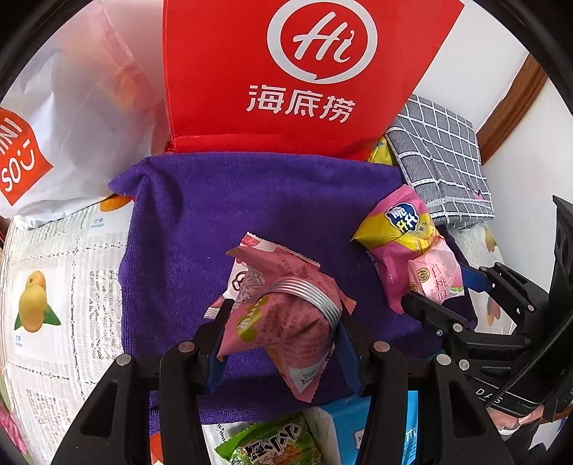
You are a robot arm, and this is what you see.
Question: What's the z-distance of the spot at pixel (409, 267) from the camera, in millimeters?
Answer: 144 millimeters

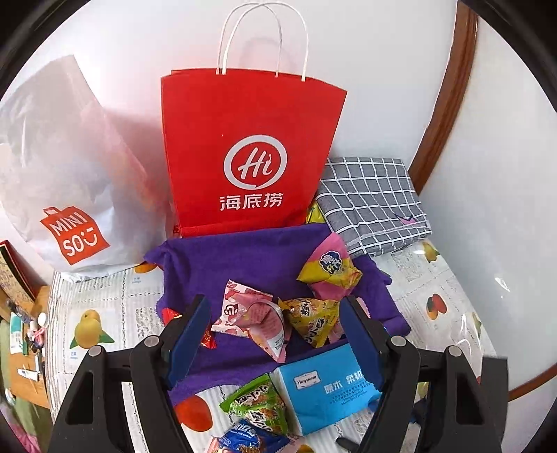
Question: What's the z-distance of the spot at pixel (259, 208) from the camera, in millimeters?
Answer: 330 millimeters

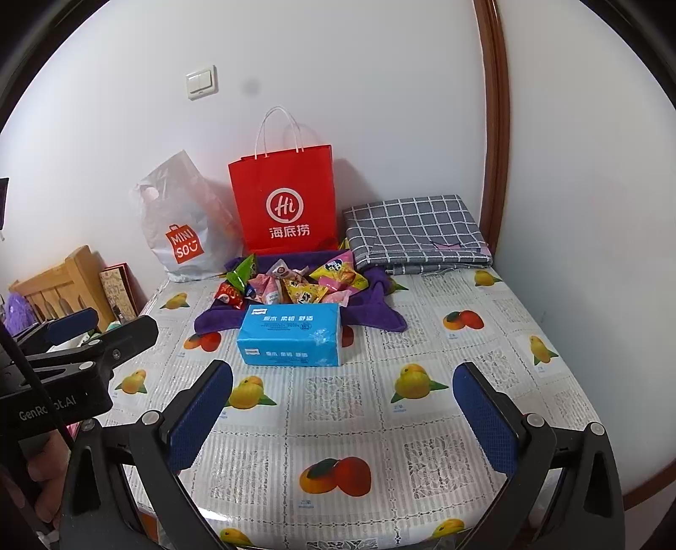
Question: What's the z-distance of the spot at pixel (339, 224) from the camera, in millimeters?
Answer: 692 millimeters

